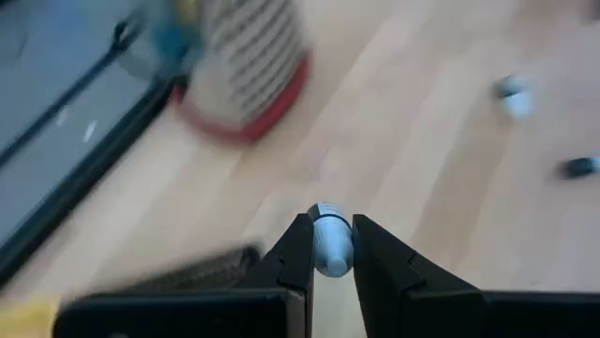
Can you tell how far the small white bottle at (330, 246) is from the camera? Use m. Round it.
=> 0.10
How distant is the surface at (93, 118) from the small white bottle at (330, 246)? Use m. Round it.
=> 0.36
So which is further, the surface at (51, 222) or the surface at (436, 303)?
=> surface at (51, 222)
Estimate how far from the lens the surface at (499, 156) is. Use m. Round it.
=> 0.31
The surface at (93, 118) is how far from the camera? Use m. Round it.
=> 0.34
